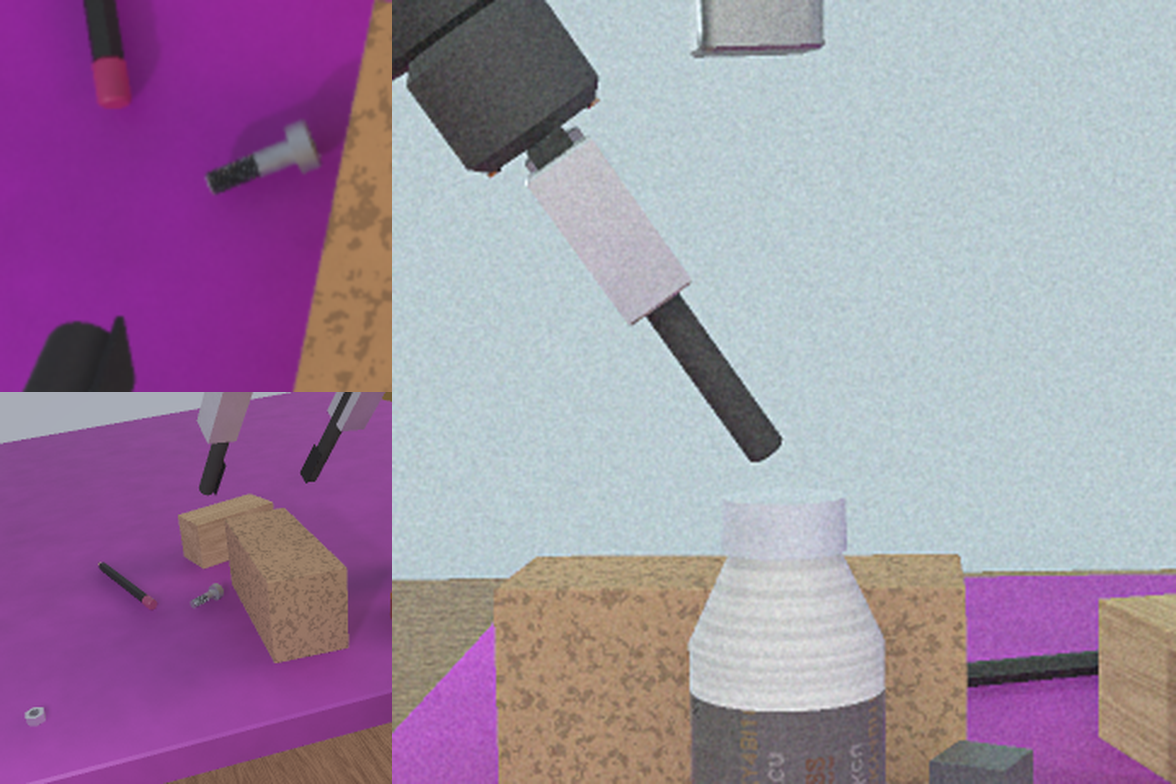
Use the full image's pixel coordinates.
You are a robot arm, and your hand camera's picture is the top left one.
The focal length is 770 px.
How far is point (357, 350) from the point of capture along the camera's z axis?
161 mm

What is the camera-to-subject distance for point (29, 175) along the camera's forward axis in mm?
266

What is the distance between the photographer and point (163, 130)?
0.256m

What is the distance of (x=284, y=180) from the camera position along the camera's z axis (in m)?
0.243

